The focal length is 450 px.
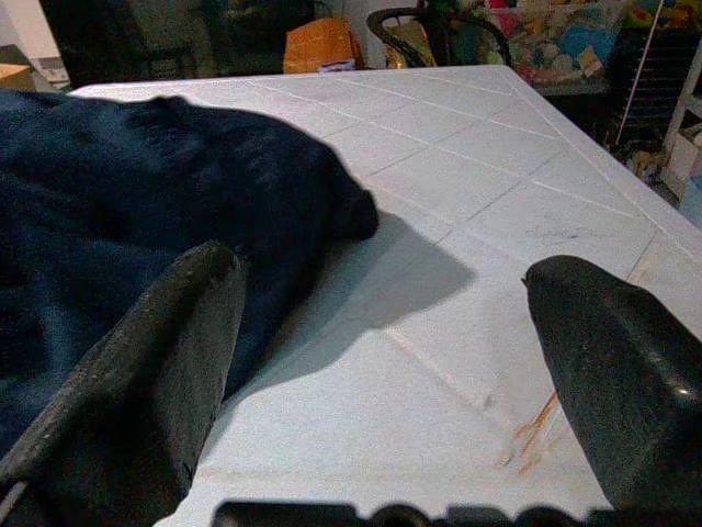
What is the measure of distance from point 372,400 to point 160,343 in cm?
16.5

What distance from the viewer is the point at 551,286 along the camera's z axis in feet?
0.309

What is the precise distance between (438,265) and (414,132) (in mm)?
268

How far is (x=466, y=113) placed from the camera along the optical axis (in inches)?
22.61

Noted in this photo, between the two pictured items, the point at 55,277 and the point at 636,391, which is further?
the point at 55,277

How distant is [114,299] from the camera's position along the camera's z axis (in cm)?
19.2

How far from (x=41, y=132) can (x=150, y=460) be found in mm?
211

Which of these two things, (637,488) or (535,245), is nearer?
(637,488)

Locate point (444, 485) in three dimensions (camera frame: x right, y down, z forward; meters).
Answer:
(0.038, 0.092, 0.180)

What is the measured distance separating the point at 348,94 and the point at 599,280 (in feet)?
2.102

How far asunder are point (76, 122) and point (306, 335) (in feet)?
0.532

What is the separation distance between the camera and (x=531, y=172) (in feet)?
1.387

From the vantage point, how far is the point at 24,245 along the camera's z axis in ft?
0.624

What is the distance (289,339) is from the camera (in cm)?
25.1

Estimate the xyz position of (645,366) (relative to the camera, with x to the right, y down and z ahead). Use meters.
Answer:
(0.043, 0.016, 0.066)

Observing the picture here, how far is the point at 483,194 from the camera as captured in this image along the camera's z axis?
0.387m

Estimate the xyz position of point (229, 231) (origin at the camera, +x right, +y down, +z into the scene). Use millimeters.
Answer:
(-59, -13, 218)

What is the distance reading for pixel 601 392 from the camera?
0.250 ft

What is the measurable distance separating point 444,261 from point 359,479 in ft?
0.535

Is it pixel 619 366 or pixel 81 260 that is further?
pixel 81 260

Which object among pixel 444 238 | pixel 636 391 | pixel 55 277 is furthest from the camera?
pixel 444 238

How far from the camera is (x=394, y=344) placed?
0.245 meters

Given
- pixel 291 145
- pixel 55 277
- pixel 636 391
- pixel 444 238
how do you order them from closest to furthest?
pixel 636 391 < pixel 55 277 < pixel 291 145 < pixel 444 238
